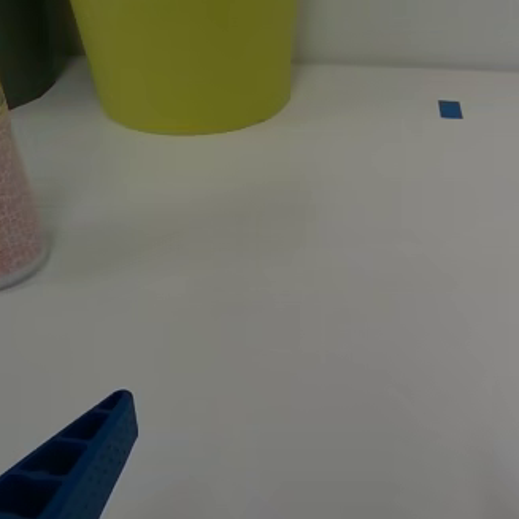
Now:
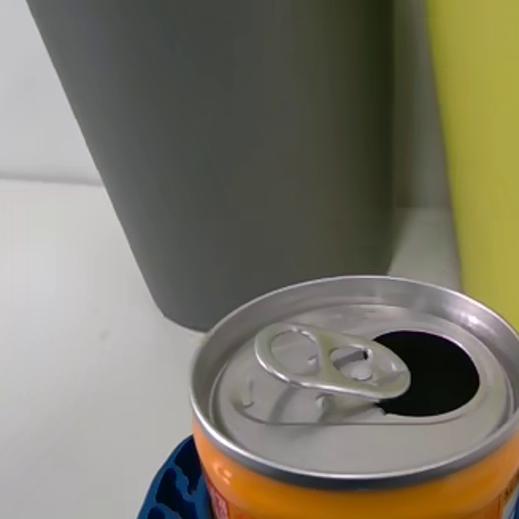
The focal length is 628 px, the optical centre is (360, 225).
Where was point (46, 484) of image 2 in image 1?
out of view
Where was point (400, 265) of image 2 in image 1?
[58, 86]
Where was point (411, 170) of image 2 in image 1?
[70, 26]
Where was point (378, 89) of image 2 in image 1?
out of view
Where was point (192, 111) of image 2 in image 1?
out of view
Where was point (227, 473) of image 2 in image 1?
out of view
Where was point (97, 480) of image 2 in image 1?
out of view
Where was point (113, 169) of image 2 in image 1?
out of view
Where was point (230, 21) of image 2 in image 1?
out of view
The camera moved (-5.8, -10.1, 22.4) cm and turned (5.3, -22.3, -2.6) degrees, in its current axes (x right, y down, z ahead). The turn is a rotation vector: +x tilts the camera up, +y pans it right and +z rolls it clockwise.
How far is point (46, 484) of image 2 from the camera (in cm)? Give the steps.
Match in image 1: out of view, so can't triangulate
Depth by eye ≈ 26.4 cm
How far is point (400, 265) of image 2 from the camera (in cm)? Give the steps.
Match in image 1: (58, 86)
Lens distortion: small
Without the rotation = (58, 86) rotated by (-5.3, 22.3, 2.6) degrees = (330, 150)
Parallax in y = 150 - 265 = -115 px
Pixels from centre = 150 - 225 = -75 px
Depth = (focal length * move down - pixels from centre * move ahead) / parallax = (628 * (-10.1) - (-75) * 22.4) / (-115) = (-6342.8 - (-1680)) / (-115) = -4662.8 / (-115) = 40.5 cm
